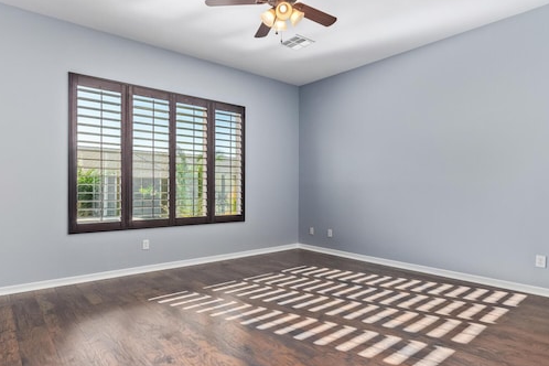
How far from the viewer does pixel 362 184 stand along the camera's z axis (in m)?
5.16

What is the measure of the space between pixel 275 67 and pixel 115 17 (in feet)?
7.73

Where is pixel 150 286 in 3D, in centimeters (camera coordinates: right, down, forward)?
(-137, 114, 370)

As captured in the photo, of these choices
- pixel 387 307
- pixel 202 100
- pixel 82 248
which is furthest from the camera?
pixel 202 100

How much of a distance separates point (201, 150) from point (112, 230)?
1619mm

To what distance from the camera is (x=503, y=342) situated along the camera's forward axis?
2420 mm

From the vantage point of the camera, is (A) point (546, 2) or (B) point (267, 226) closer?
(A) point (546, 2)

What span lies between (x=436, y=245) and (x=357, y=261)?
1120 millimetres

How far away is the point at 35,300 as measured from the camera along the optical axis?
3.18 meters

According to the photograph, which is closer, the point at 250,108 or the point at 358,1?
the point at 358,1

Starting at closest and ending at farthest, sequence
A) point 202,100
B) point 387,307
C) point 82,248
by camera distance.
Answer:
point 387,307, point 82,248, point 202,100

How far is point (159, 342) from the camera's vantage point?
2.35 meters

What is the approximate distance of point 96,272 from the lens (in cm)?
392

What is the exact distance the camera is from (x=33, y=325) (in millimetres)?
2602

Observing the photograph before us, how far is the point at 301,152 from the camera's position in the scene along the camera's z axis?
612 centimetres

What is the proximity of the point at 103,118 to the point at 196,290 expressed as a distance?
2295 mm

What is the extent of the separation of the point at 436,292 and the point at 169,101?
3957 mm

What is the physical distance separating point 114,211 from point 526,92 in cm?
480

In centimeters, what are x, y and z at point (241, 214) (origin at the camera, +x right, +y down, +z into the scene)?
(-52, 50, 536)

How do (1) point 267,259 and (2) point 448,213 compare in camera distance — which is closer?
(2) point 448,213

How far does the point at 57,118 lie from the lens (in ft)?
12.1

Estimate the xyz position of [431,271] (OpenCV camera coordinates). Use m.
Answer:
(1.99, 1.13, 4.32)

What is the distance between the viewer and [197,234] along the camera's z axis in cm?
482
